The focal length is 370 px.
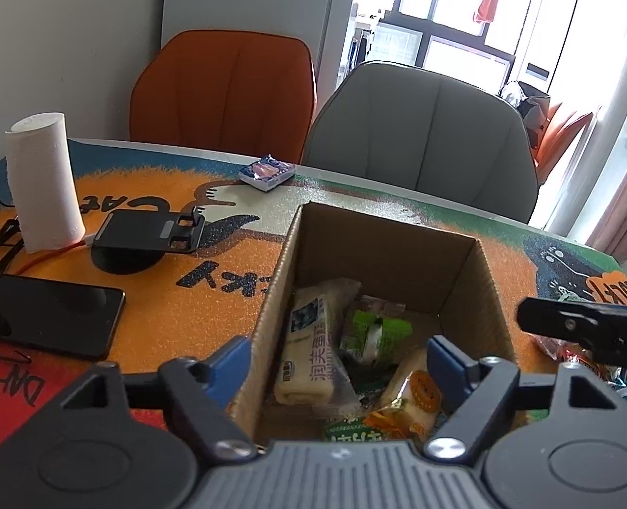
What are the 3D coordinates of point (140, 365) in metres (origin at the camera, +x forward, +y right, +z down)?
(0.260, -0.140, 0.087)

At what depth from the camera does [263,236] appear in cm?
40.7

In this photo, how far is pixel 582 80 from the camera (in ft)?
4.927

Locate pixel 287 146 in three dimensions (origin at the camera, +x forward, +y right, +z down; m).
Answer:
(0.801, -0.059, -0.242)

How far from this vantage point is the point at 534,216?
194.5 centimetres

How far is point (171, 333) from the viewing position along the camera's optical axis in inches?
11.36

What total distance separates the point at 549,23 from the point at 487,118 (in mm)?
2617

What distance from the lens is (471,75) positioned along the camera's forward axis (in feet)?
8.777

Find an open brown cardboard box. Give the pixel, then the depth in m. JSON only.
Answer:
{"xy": [383, 247], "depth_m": 0.300}

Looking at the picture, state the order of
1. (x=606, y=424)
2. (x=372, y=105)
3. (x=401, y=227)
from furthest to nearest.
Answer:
(x=372, y=105) > (x=401, y=227) > (x=606, y=424)

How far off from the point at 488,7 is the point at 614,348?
2.634m

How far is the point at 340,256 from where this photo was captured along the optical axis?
310 millimetres

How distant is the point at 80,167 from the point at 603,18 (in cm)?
244.0

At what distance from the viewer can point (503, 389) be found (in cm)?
7.8

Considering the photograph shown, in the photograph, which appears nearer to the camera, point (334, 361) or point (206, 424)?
point (206, 424)

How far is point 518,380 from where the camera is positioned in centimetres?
8.5

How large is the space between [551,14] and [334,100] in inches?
110.89

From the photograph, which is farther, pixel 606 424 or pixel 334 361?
pixel 334 361
